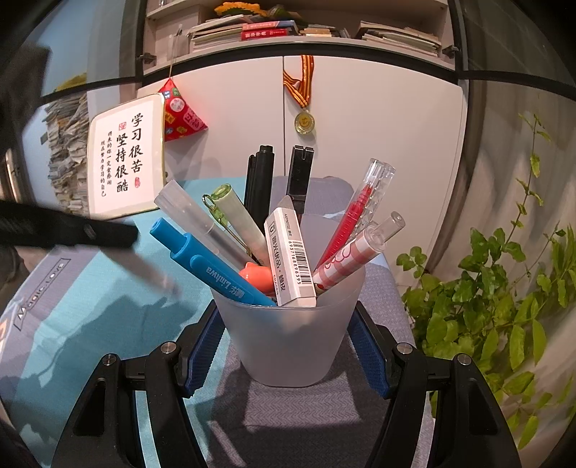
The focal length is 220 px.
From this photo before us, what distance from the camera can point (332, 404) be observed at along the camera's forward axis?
0.116 metres

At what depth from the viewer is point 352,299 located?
87 millimetres

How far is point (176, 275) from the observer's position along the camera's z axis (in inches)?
8.77

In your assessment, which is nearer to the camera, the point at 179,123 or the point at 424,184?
the point at 179,123

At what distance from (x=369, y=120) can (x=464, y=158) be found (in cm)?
33.7

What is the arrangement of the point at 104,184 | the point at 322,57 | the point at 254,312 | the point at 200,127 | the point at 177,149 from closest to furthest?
the point at 254,312 → the point at 104,184 → the point at 322,57 → the point at 200,127 → the point at 177,149

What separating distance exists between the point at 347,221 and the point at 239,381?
12.6 cm

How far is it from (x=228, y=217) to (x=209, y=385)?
118 mm

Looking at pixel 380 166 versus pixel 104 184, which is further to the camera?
pixel 104 184

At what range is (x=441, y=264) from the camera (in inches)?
27.90

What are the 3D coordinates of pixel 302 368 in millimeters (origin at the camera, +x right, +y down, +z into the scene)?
(8, 65, 105)

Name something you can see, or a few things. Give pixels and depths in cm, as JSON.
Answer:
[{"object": "frosted cup", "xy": [288, 338], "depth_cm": 8.6}]

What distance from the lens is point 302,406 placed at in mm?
116

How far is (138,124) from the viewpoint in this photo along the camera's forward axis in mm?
313

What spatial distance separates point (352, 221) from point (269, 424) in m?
0.130

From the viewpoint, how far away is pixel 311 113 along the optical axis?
0.512 meters

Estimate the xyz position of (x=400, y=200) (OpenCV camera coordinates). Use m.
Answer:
(0.349, -0.138, 0.604)

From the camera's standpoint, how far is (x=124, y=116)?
0.989 feet
